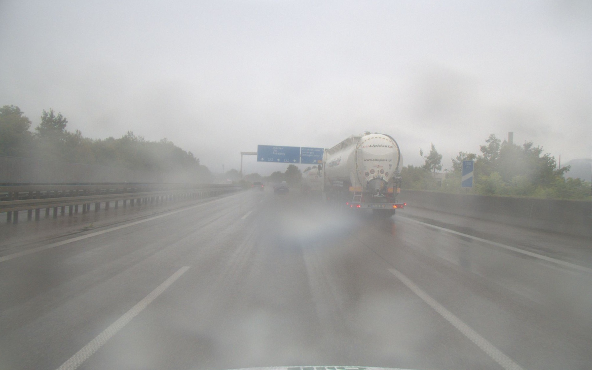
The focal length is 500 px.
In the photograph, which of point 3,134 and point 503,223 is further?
point 503,223

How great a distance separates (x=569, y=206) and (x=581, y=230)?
1463 millimetres

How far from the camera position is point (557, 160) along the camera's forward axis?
37.5m

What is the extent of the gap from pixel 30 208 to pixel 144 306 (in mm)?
11428

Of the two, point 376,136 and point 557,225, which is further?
point 376,136

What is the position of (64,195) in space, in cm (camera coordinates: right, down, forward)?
(-978, 55, 2060)

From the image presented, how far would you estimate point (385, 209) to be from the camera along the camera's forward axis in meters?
21.1

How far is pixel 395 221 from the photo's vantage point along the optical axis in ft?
69.6

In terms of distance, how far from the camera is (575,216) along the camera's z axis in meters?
16.9

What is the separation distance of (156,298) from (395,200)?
53.0 ft

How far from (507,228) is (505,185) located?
131 inches

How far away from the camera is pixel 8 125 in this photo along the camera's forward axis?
11.5 m

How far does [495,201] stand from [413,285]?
890 inches

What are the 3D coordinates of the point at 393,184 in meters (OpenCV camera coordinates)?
(3.98, 0.11, 21.44)

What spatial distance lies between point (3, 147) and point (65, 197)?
32.3ft

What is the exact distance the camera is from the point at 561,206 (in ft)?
58.5

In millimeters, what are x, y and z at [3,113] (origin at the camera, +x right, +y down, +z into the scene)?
(-6845, -1515, 11460)

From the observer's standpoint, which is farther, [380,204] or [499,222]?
[499,222]

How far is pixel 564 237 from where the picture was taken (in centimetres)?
1679

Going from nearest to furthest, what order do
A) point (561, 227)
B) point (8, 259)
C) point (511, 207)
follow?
point (8, 259), point (561, 227), point (511, 207)

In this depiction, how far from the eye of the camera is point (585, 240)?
15308mm

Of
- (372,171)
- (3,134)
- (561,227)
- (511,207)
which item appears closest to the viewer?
(3,134)

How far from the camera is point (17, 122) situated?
1162 cm
